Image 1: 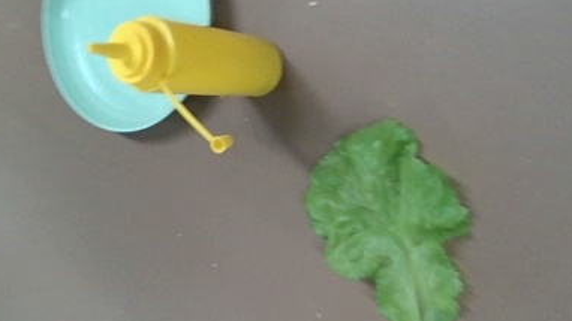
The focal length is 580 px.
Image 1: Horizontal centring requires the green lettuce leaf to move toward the left.
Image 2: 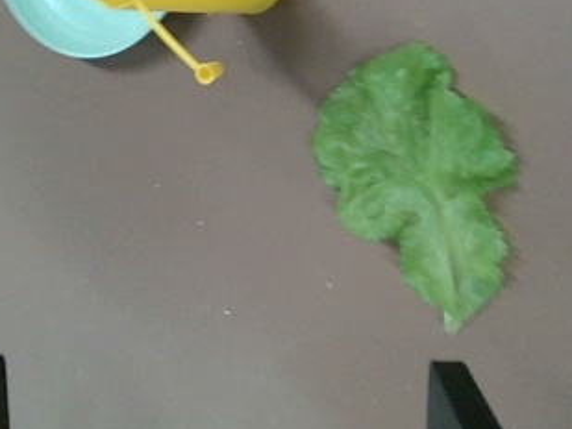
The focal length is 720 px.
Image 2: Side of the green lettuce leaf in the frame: right.
